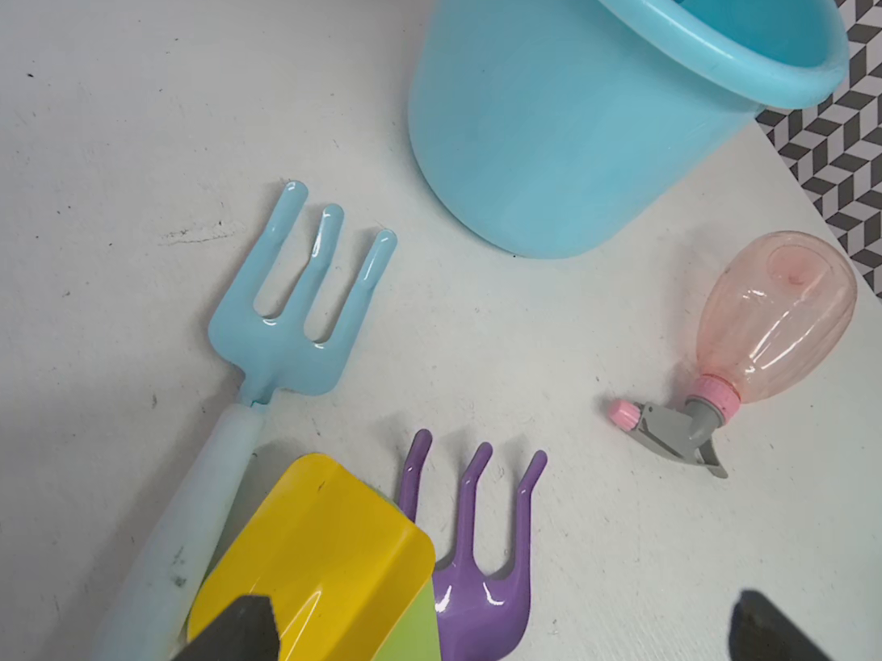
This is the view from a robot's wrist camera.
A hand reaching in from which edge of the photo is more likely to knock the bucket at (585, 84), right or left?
right
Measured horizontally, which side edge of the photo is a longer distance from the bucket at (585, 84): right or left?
left
